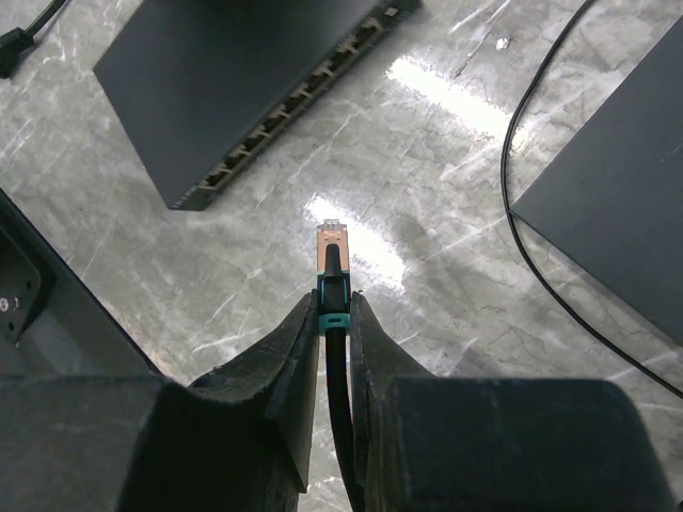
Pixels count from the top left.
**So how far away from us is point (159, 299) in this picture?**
0.261 meters

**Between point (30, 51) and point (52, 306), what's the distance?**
0.184 meters

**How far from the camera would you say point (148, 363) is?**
0.267 meters

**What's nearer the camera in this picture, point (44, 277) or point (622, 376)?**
point (622, 376)

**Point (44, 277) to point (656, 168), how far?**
0.358 meters

